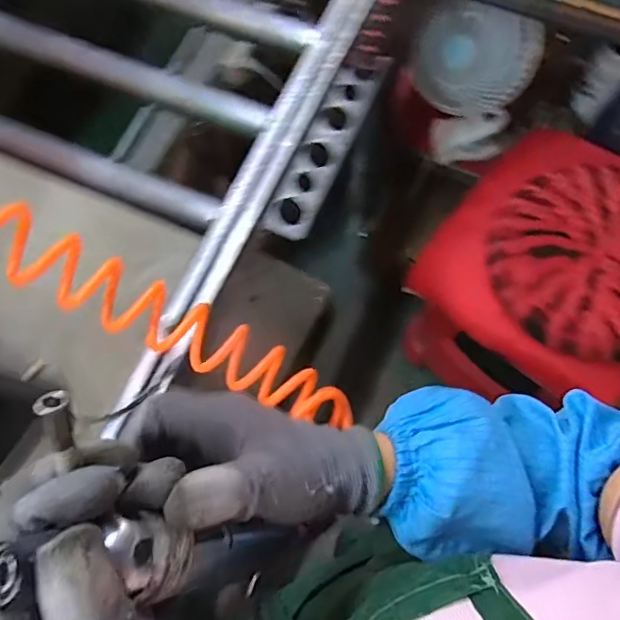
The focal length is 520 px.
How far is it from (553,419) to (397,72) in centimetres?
90.8

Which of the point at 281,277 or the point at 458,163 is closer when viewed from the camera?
the point at 458,163

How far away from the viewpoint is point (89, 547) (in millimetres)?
177

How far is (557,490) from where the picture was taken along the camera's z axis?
0.955 feet

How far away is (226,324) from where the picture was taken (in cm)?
111.4

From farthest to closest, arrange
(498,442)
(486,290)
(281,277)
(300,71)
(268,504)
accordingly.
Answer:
(281,277)
(486,290)
(300,71)
(498,442)
(268,504)

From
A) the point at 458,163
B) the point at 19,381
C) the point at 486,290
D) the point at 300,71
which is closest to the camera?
the point at 19,381

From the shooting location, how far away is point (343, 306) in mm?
1356

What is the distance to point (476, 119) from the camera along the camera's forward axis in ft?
3.256

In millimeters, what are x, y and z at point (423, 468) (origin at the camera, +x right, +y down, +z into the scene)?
(64, 90, 292)

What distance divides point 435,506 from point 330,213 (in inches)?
45.90

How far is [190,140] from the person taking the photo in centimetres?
97.1

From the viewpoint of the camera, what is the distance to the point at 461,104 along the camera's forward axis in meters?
0.887

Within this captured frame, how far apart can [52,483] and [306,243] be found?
49.81 inches

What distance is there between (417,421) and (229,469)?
127 millimetres

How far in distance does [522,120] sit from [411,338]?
1.694ft

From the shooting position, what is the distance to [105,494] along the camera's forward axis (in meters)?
0.200

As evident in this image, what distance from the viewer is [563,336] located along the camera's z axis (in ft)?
2.261

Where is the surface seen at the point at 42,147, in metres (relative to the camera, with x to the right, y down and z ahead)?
(-0.346, -0.210, 0.668)

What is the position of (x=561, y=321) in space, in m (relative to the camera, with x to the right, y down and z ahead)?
(0.339, 0.015, 0.697)

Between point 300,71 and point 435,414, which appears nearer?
point 435,414

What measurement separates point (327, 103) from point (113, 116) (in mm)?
730
